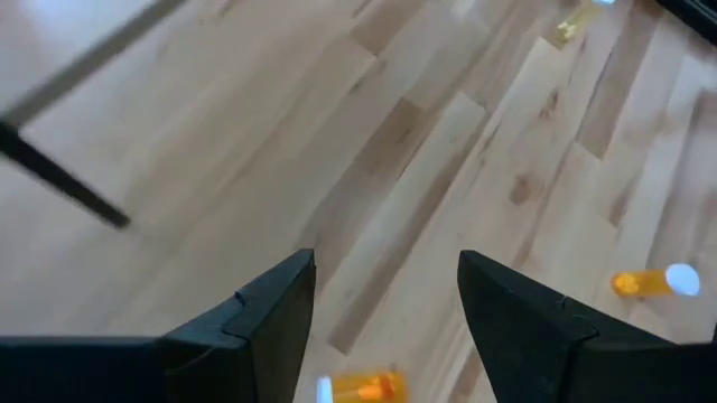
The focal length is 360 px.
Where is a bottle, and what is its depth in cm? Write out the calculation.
Position in the image: (350, 385)
Edge pixels: (317, 386), (404, 386)
Span in pixels = 404 - 317 = 87 px
True span ≈ 6.8 cm
Distance = focal length × true span / span in pixels = 360 × 6.8 / 87 = 28.1 cm
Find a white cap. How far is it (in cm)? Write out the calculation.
Position in the image: (683, 278)
Edge pixels: (682, 263), (682, 294)
Span in pixels = 294 - 263 = 31 px
True span ≈ 2.7 cm
Distance = focal length × true span / span in pixels = 360 × 2.7 / 31 = 31.4 cm
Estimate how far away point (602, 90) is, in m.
0.44
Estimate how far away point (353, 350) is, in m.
0.29
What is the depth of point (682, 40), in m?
0.51
